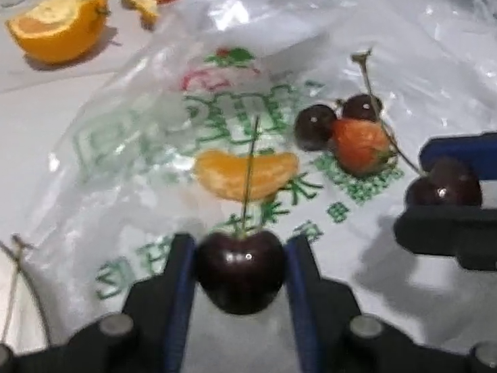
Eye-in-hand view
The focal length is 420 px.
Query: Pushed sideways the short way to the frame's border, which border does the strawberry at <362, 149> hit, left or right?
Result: right
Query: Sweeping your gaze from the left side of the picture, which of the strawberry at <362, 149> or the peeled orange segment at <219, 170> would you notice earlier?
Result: the peeled orange segment
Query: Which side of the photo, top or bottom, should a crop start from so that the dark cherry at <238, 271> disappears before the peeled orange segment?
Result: bottom
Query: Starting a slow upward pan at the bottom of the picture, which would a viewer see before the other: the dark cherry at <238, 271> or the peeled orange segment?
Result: the dark cherry
